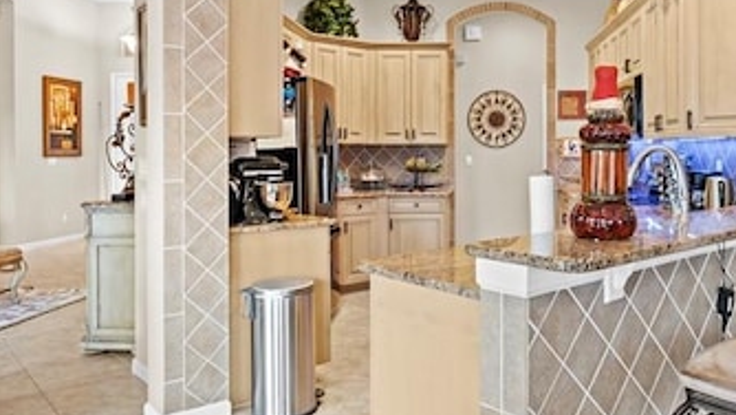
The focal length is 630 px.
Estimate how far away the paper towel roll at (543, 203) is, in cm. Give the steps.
Endpoints: (542, 172), (543, 234)
Physical span ≈ 18.5 cm
Span in the image = √((543 - 542)² + (234 - 172)²) = 62 px
Depth = focal length × physical span / span in the image = 630 × 18.5 / 62 = 188.0 cm
